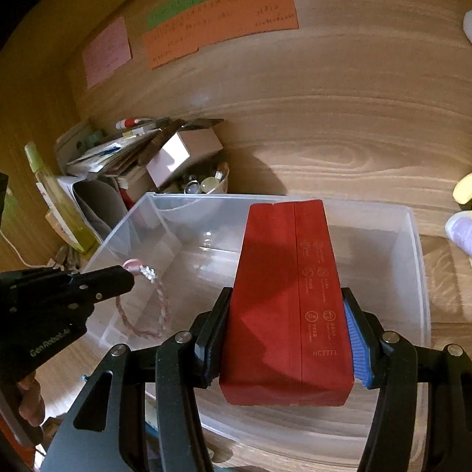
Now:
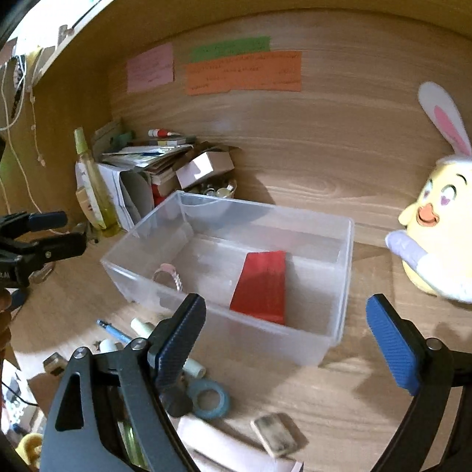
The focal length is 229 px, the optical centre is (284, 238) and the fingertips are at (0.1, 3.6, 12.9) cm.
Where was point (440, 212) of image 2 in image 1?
out of view
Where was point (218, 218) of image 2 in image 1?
[209, 220]
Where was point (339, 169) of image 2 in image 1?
[366, 131]
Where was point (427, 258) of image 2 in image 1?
out of view
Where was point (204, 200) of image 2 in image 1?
[185, 200]
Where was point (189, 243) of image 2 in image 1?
[176, 260]
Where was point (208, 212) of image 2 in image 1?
[193, 215]
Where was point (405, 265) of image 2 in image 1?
out of view
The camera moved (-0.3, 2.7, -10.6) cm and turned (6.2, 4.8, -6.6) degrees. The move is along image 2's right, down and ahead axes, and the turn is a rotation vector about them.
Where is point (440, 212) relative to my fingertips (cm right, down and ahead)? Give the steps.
Same point in image 1: out of view, so can't triangulate
Depth ≈ 20.6 cm
Right of the camera ≈ 17.0 cm
Down from the camera ≈ -2.7 cm
Offset = (right, down, depth) - fingertips = (17.0, -2.7, 20.6) - (0.1, 3.6, 12.9) = (16.9, -6.3, 7.7) cm
Would closing now pinch that exact spot? no
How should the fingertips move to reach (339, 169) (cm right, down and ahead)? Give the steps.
Same point in image 1: (366, 131)
Lens distortion: too large to triangulate
Depth ≈ 33.9 cm
Right of the camera ≈ 8.6 cm
Down from the camera ≈ -10.7 cm
Offset = (right, down, depth) - fingertips = (8.6, -10.7, 33.9) - (0.1, 3.6, 12.9) = (8.5, -14.3, 21.0) cm
Would closing now pinch that exact spot? no
